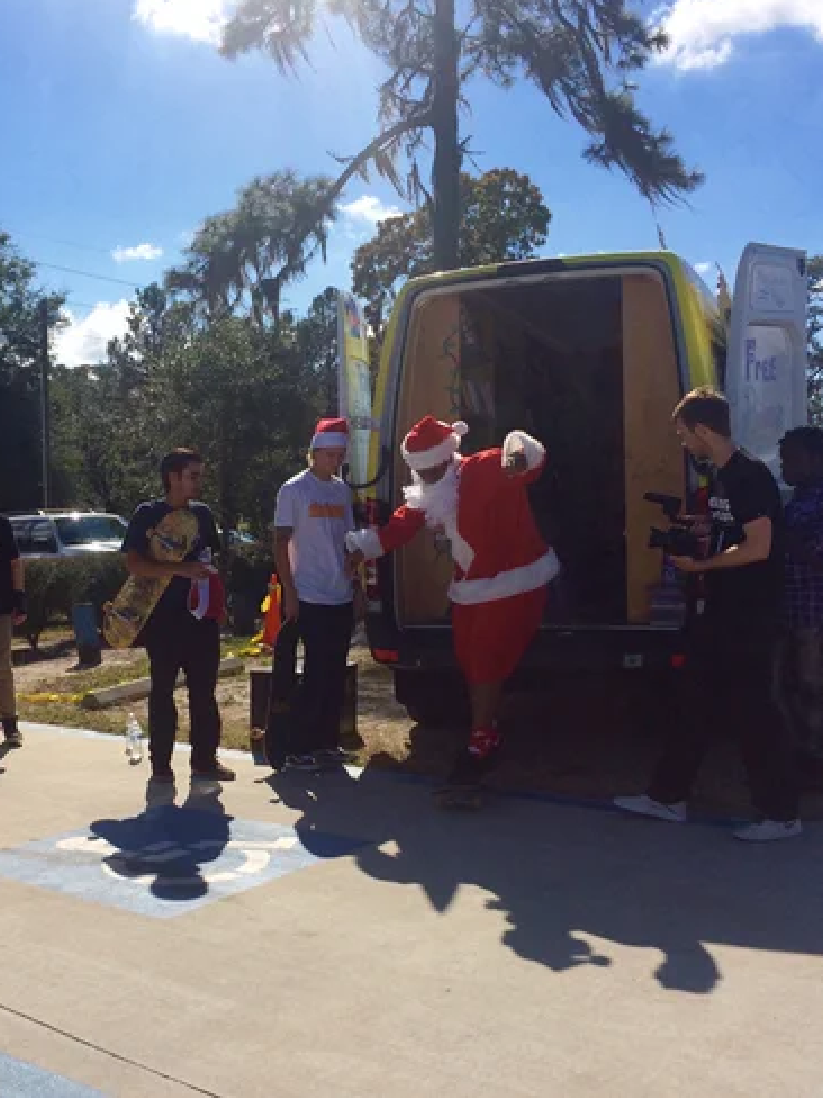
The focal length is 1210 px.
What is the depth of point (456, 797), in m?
5.57
